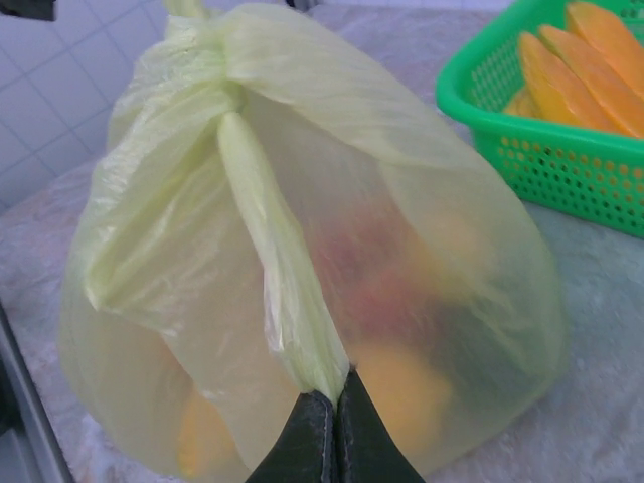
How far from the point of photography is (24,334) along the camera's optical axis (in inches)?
14.83

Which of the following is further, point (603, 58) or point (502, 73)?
point (502, 73)

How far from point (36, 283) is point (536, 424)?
0.483 meters

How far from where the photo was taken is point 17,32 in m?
0.531

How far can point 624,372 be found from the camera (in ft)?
0.730

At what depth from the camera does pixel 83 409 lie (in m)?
0.303

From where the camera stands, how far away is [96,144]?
651 mm

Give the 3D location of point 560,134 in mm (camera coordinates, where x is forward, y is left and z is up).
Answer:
(222, -134, 61)

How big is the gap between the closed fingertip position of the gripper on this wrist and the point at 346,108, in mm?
81

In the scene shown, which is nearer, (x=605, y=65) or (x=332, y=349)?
(x=332, y=349)

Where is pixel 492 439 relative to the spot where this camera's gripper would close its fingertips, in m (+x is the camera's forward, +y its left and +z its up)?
(0.124, -0.091, -0.076)

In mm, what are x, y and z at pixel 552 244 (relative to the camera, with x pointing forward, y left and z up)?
(289, -168, -1)

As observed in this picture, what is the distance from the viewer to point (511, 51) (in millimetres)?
336

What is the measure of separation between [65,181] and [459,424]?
0.602 metres

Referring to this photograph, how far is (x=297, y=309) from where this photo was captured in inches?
3.31

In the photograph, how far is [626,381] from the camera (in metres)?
0.219

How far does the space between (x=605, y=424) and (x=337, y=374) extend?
208 mm

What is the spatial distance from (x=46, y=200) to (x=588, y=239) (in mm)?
638

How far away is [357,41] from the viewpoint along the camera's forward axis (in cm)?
61.4

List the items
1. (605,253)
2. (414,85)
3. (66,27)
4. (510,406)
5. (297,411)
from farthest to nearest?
(66,27), (414,85), (605,253), (510,406), (297,411)

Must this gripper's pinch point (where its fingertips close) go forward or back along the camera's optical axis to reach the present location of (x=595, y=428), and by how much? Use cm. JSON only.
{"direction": "forward", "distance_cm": 11.4}

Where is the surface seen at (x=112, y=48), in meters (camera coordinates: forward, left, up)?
(0.615, 0.337, 0.305)

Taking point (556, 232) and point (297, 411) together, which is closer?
point (297, 411)

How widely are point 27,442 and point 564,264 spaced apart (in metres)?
0.420

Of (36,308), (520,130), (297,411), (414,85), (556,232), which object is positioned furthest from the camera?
(414,85)

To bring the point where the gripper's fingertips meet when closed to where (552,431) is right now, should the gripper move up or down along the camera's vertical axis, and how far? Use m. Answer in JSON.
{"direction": "down", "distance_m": 0.069}
